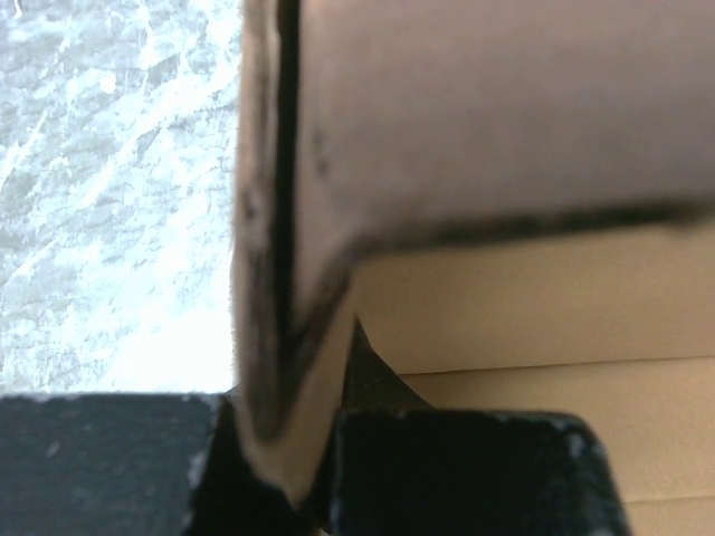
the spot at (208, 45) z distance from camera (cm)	24
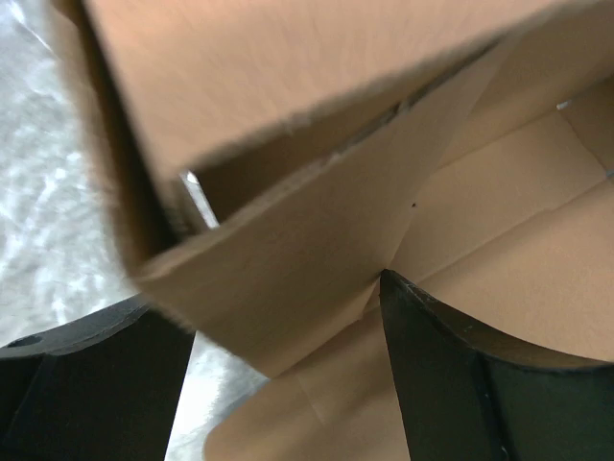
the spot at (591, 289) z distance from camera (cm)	22
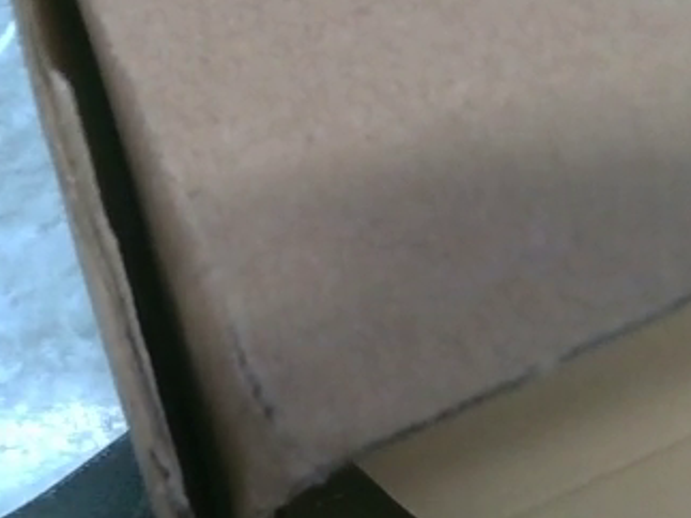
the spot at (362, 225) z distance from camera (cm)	8
